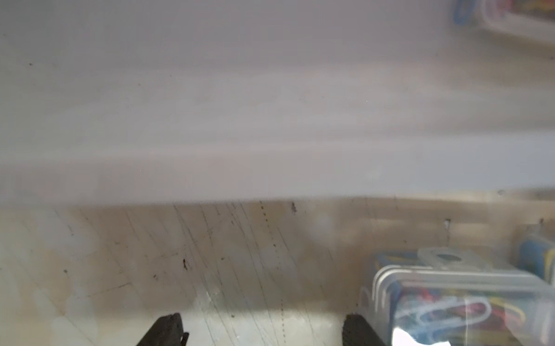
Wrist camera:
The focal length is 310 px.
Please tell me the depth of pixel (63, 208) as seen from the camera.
9.6 cm

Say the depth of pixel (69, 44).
8.2 cm

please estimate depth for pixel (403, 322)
9.1 cm

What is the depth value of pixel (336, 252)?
10.8 cm

